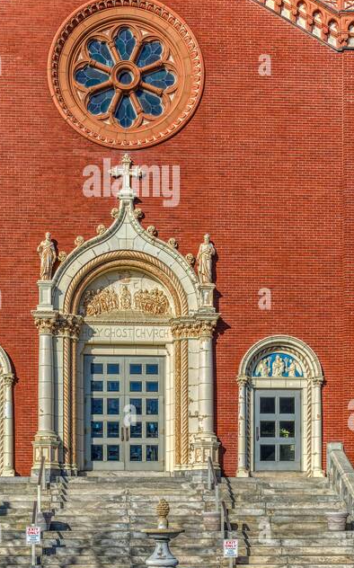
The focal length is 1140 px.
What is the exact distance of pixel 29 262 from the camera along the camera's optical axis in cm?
2748

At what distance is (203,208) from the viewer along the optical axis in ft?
92.1

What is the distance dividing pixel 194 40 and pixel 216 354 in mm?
7802

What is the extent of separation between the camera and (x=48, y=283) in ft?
88.9

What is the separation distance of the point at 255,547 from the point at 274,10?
519 inches

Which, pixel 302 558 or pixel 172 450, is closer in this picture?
pixel 302 558

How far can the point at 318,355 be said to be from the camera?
92.0 feet

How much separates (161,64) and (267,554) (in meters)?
12.3

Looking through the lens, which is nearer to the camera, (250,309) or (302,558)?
(302,558)

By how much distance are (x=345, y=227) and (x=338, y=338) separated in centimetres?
270

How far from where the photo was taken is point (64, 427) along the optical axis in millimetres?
27252

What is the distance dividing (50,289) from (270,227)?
5608 mm

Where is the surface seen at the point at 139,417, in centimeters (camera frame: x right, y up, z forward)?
(-92, -326, 2822)

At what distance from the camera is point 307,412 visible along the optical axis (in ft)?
92.2

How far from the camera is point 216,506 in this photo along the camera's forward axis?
25.3m

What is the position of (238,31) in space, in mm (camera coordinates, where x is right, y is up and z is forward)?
(1549, 6325, 28514)

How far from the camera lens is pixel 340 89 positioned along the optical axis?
28567 mm

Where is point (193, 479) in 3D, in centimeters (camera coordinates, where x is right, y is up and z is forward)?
(38, -453, 2685)

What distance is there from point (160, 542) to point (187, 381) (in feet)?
40.6

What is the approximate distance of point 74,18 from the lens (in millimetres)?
28192

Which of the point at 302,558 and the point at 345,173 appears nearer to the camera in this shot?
the point at 302,558
